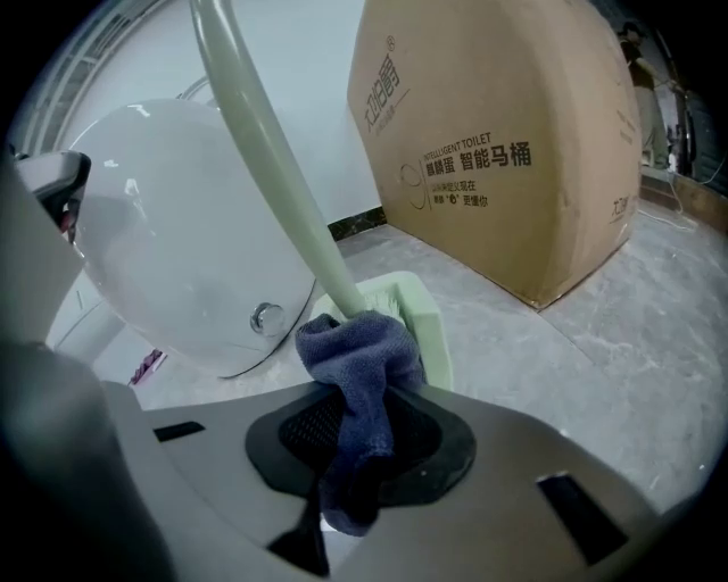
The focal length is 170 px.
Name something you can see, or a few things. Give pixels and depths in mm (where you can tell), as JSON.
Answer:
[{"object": "holder", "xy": [430, 324]}, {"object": "dark blue cloth", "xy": [358, 365], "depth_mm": 80}, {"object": "brush handle", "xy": [267, 147]}]

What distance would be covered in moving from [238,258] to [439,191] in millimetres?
372

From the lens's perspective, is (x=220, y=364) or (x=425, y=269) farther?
(x=425, y=269)

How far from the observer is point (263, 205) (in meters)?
0.249

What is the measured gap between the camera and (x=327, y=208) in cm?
78.1

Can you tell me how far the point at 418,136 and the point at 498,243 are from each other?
0.261m

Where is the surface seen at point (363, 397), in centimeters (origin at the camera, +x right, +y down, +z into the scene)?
(-0.1, 5.5, 8.1)

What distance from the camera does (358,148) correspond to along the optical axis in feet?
2.180

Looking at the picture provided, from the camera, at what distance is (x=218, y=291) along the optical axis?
19.1cm

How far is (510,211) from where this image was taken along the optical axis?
17.0cm

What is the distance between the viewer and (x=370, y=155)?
0.614 m

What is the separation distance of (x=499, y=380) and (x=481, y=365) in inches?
0.97

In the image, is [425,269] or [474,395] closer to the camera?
[474,395]

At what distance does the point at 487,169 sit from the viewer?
17.2 cm

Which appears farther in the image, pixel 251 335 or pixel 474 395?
pixel 251 335

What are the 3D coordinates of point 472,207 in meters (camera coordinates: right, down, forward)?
(0.171, -0.136, 0.234)

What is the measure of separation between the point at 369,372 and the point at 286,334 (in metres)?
0.264

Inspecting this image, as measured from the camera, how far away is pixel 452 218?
0.987ft
